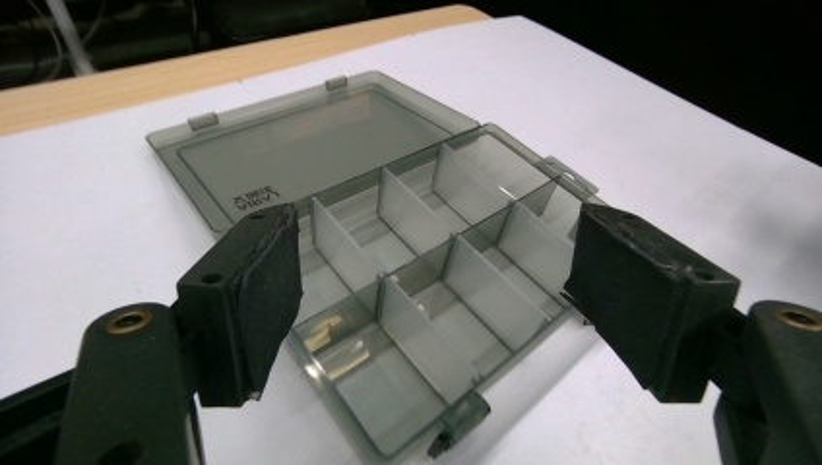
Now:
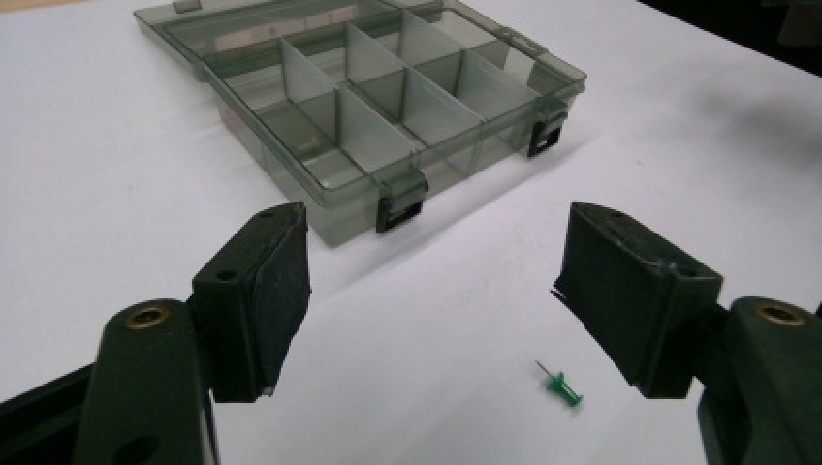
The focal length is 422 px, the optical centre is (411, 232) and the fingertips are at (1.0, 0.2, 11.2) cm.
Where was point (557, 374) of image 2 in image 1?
out of view
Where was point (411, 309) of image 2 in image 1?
out of view
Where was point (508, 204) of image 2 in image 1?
[569, 394]
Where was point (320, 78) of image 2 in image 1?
[359, 253]
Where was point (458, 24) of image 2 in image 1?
[498, 150]
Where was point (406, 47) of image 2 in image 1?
[445, 193]
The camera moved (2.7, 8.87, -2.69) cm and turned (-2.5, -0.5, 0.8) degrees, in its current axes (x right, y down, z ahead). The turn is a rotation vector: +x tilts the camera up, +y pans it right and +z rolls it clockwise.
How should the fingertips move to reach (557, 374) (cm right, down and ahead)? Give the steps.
Match in image 1: out of view, so can't triangulate
Estimated depth ≈ 18.0 cm
Right of the camera = (x − centre x) × depth ÷ focal length = (557 − 411) × 18.0 ÷ 422 = 6.2 cm
Down from the camera = (y − centre y) × depth ÷ focal length = (374 − 232) × 18.0 ÷ 422 = 6.1 cm
Offset = (right, down, depth) − fingertips = (6.2, 6.1, 18.0) − (1.0, 0.2, 11.2) = (5.2, 5.9, 6.8) cm
Between the fingers? no
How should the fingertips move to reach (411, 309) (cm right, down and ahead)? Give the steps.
Match in image 1: out of view, so can't triangulate
Estimated depth ≈ 19.2 cm
Right of the camera = (x − centre x) × depth ÷ focal length = (411 − 411) × 19.2 ÷ 422 = 0.0 cm
Down from the camera = (y − centre y) × depth ÷ focal length = (309 − 232) × 19.2 ÷ 422 = 3.5 cm
Offset = (right, down, depth) − fingertips = (0.0, 3.5, 19.2) − (1.0, 0.2, 11.2) = (-1.0, 3.3, 8.0) cm
Between the fingers? no
